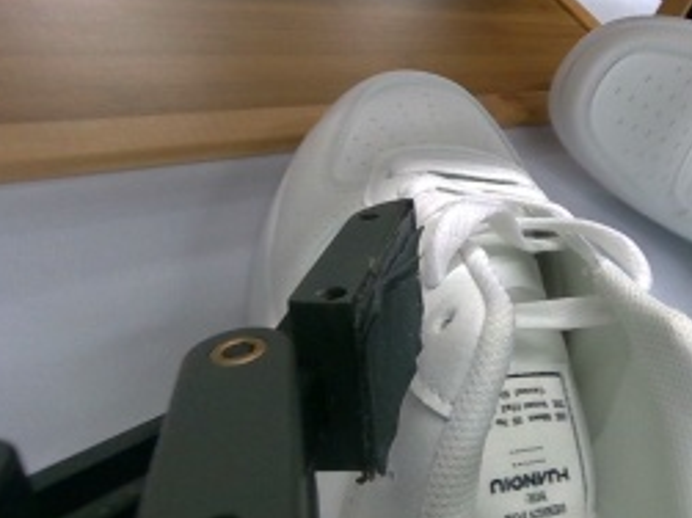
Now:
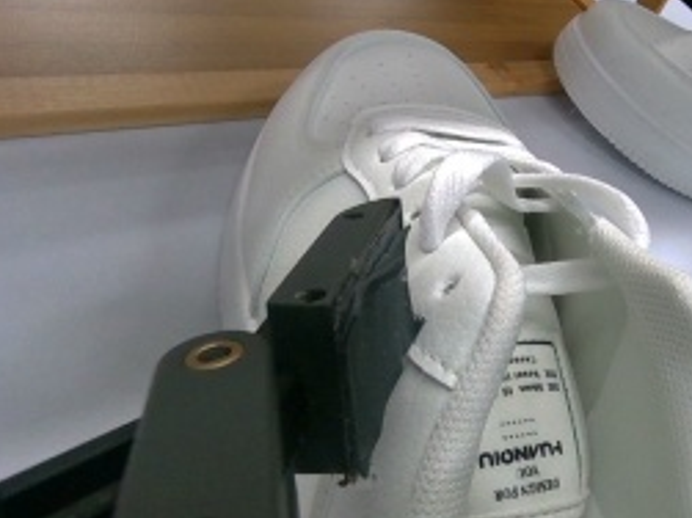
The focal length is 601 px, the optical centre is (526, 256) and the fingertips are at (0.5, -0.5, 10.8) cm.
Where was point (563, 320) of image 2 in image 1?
[572, 354]
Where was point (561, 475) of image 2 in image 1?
[567, 500]
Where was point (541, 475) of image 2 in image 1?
[549, 500]
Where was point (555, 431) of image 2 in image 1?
[562, 458]
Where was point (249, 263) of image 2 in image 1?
[278, 296]
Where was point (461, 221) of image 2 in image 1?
[463, 257]
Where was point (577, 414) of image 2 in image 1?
[583, 442]
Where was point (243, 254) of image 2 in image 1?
[272, 288]
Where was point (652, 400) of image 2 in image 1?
[652, 431]
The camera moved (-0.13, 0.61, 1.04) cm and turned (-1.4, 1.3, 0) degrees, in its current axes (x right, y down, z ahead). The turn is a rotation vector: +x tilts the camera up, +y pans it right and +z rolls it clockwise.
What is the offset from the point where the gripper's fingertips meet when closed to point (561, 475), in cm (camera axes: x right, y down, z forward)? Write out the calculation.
Match in image 1: (567, 500)
Lens distortion: small
Without the rotation = (567, 500) rotated by (1.4, -1.3, 0) degrees = (553, 483)
Disparity in x = 553 - 561 = -8 px, too small to triangulate
Depth ≈ 14.3 cm
Right of the camera = (x - centre x) · depth / focal length = (561 - 526) · 14.3 / 601 = 0.8 cm
Down from the camera = (y - centre y) · depth / focal length = (475 - 256) · 14.3 / 601 = 5.2 cm
From the fingertips = (right, down, depth) - fingertips = (0.8, 5.2, 14.3) - (0.5, -0.5, 10.8) = (0.3, 5.7, 3.5) cm
Between the fingers? no
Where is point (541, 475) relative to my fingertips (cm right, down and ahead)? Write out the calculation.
Match in image 1: (549, 500)
Lens distortion: small
Without the rotation = (549, 500) rotated by (1.4, -1.3, 0) degrees = (535, 483)
Disparity in y = 483 - 475 = 8 px, too small to triangulate
Depth ≈ 14.0 cm
Right of the camera = (x - centre x) · depth / focal length = (541 - 526) · 14.0 / 601 = 0.3 cm
Down from the camera = (y - centre y) · depth / focal length = (475 - 256) · 14.0 / 601 = 5.1 cm
From the fingertips = (right, down, depth) - fingertips = (0.3, 5.1, 14.0) - (0.5, -0.5, 10.8) = (-0.2, 5.6, 3.2) cm
Between the fingers? no
